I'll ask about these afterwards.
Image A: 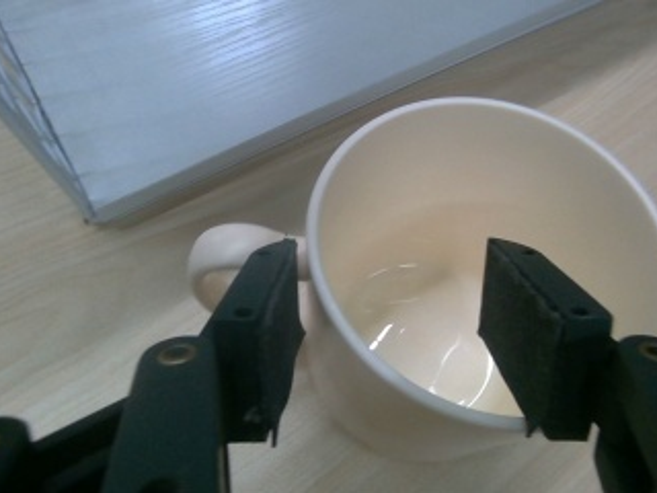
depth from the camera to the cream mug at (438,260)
about 18.3 cm
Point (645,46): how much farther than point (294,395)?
about 10.5 cm
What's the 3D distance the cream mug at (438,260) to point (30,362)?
about 16.1 cm
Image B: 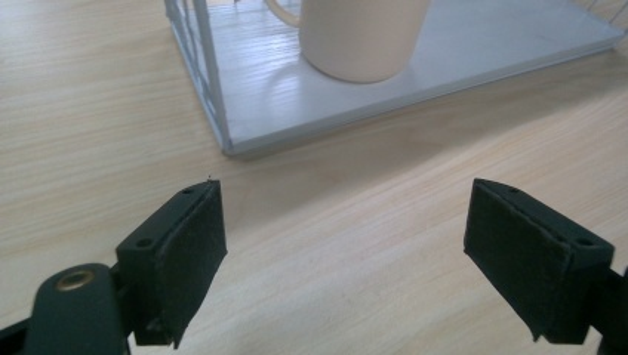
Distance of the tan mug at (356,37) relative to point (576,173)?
about 18.0 cm
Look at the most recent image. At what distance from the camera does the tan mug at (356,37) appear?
about 19.9 cm
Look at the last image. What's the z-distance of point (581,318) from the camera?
about 6.6 cm
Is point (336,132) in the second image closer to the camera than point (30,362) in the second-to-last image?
nope
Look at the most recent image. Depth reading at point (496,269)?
about 8.3 cm
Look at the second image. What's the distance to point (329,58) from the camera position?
about 21.4 cm
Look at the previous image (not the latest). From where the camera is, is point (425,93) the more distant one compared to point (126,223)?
yep
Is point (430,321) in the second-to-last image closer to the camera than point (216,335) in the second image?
nope
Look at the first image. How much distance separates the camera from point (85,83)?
about 21.2 cm
